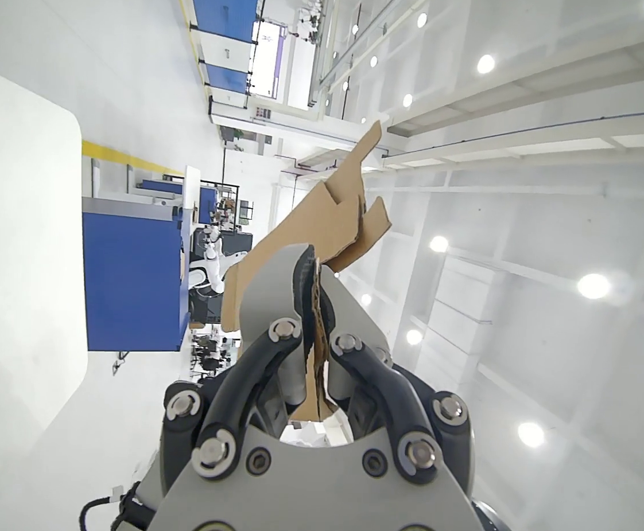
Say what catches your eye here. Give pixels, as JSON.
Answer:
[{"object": "cardboard", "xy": [325, 235]}]

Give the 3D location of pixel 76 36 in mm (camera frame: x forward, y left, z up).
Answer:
(1440, 1433, 1345)

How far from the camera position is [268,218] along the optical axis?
730.4 cm

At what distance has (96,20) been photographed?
1600mm

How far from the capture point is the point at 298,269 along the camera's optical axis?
11.2cm

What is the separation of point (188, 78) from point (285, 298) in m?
5.401

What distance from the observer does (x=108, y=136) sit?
6.592 feet

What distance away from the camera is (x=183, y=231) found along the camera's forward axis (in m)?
1.224

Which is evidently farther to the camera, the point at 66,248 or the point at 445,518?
the point at 66,248

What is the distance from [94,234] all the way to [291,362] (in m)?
1.300

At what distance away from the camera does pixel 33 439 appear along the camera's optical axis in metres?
0.424

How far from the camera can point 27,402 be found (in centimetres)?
41.3

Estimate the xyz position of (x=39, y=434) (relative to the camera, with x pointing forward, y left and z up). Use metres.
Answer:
(0.443, 0.521, -0.312)

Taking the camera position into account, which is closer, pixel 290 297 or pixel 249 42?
pixel 290 297

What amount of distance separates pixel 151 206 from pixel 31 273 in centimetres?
94.7

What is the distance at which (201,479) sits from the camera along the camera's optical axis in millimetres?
54

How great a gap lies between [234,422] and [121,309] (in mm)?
1353

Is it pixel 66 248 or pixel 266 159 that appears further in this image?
pixel 266 159
